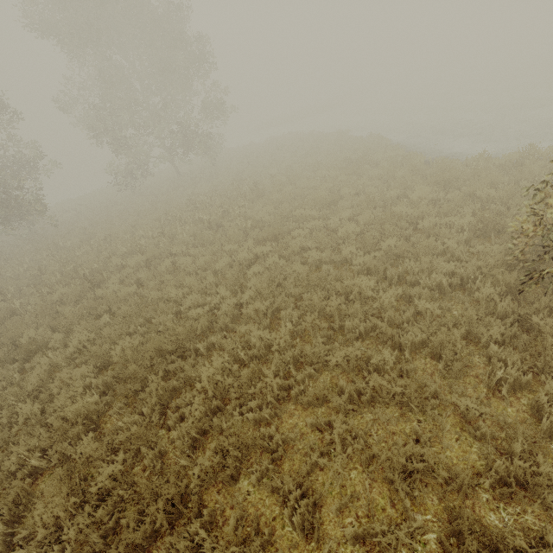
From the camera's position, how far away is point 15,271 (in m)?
13.1

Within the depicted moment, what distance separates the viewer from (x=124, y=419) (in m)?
4.74

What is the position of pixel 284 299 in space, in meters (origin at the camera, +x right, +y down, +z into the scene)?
(0.18, 0.51, 6.20)

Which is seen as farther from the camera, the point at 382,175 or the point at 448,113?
the point at 448,113

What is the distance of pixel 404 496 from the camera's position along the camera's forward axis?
312 centimetres

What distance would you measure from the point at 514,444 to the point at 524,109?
21416 millimetres

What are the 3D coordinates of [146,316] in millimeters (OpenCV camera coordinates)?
(-3491, 1078, 7422)

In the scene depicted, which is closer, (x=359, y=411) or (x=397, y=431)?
(x=397, y=431)

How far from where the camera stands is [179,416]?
4.71 metres

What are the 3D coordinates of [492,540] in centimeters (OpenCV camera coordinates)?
(204, 249, 261)

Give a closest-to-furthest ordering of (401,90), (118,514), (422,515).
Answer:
(422,515) < (118,514) < (401,90)

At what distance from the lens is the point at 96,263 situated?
10789 mm

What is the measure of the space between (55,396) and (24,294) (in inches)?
355

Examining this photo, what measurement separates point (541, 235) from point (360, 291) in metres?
2.97

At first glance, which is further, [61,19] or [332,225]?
[61,19]

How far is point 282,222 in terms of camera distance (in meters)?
10.0

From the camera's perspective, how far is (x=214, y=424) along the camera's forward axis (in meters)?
4.25

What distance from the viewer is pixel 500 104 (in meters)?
19.1

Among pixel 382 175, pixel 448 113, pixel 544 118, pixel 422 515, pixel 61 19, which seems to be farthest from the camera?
pixel 448 113

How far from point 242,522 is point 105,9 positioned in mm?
24091

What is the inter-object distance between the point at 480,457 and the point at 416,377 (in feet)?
3.71
